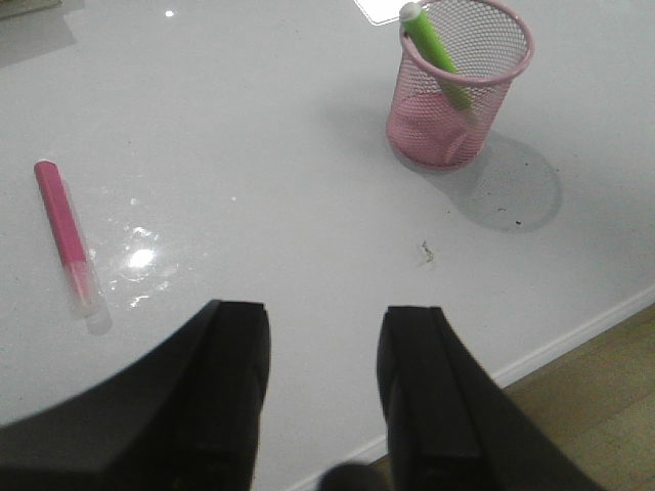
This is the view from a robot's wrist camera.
Which is the more faraway one, pixel (206, 367) or pixel (12, 116)?
Answer: Pixel (12, 116)
Which one is closer to the lens, pixel (586, 182) or pixel (280, 476), in this image?
Answer: Pixel (280, 476)
How far is pixel (323, 199) from me, looking through this camera? Use centimetres.
Answer: Roughly 38.6 centimeters
Which is further off, pixel (600, 121) or pixel (47, 370)?
Answer: Pixel (600, 121)
